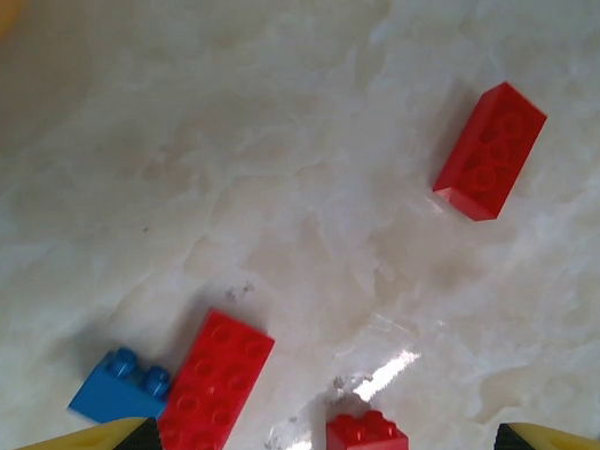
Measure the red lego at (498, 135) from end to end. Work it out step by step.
True size ~ 6.5 cm
Edge pixels: (461, 210), (519, 94)
Size in the image = sqrt((519 - 461)**2 + (210 - 94)**2) = 130 px
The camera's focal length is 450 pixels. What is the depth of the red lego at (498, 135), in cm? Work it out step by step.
Distance from the camera = focal length * true size / size in the image = 450 * 6.5 / 130 = 22.5 cm
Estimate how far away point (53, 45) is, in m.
0.190
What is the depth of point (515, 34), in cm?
25.5
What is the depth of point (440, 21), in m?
0.241
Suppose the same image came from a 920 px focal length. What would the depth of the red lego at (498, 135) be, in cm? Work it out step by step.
Distance from the camera = focal length * true size / size in the image = 920 * 6.5 / 130 = 46.0 cm
